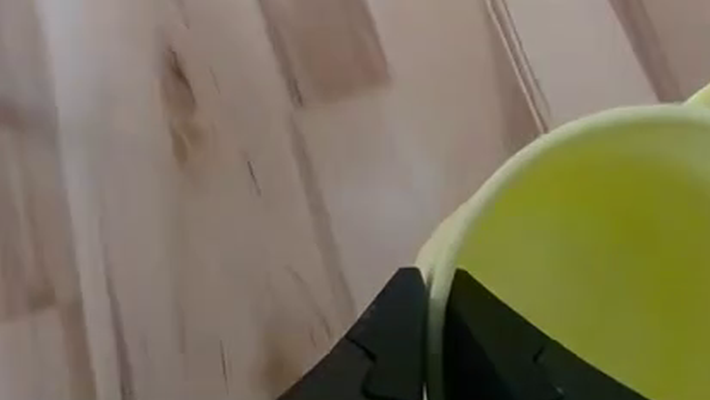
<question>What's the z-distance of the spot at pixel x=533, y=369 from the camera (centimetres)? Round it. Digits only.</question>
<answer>7</answer>
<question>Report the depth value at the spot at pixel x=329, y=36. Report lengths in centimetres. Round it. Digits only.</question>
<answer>22</answer>
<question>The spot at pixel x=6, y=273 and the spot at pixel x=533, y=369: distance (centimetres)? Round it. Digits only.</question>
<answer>21</answer>
